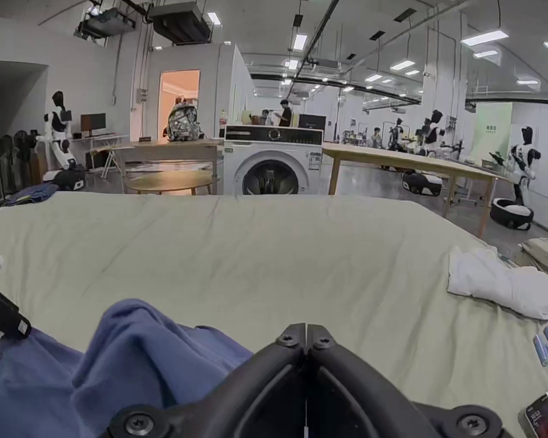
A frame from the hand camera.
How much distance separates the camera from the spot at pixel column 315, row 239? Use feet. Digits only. 1.9
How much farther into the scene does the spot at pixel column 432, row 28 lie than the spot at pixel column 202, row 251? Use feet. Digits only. 12.3
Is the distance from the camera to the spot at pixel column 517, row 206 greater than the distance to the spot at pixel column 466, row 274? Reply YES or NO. YES.
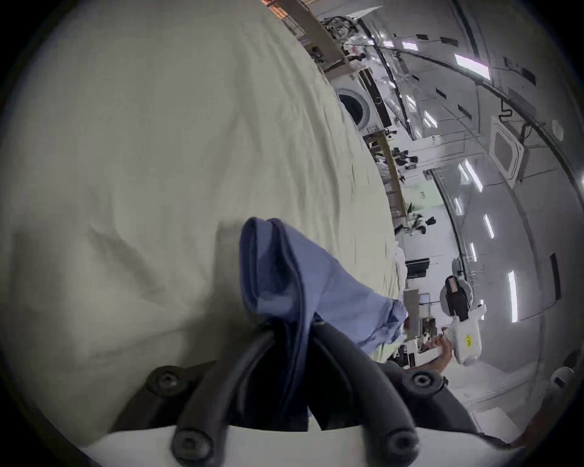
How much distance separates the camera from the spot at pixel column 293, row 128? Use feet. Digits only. 0.6
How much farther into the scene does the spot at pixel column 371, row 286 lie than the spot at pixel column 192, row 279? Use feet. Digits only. 1.0
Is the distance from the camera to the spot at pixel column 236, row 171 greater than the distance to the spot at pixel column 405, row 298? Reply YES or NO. NO.
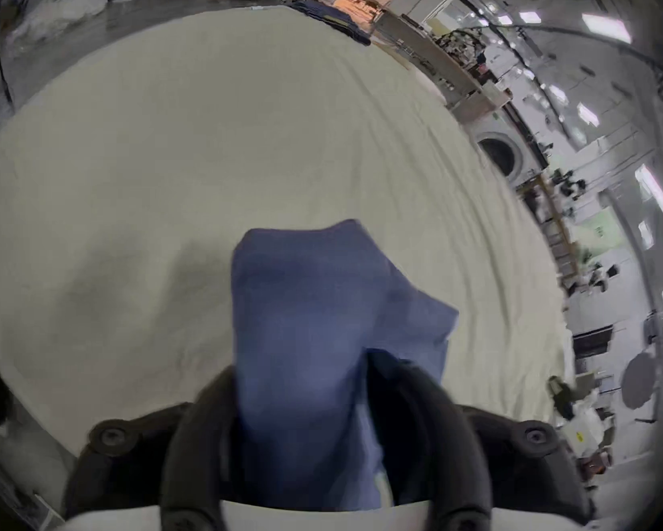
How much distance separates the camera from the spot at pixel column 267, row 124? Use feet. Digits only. 0.7
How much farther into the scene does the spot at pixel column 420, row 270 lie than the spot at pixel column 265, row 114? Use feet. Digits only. 0.2
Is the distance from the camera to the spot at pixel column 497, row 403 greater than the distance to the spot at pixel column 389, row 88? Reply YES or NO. NO.
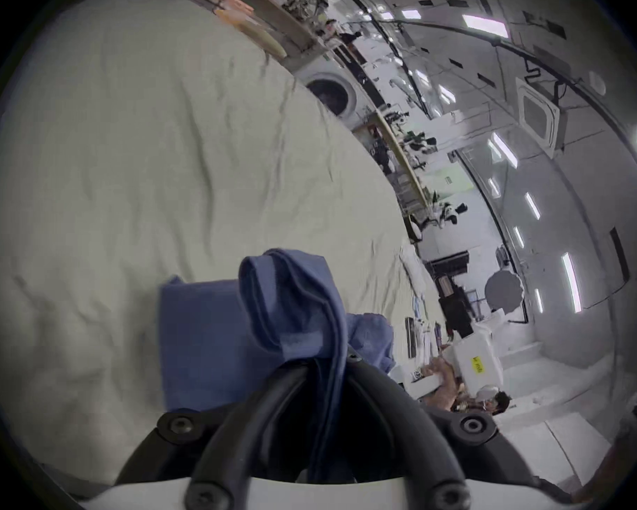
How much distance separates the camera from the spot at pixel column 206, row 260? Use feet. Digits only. 0.7
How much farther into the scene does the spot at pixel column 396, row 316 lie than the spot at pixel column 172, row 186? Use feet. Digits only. 1.4
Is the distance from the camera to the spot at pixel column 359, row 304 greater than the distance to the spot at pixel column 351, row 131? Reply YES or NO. NO.
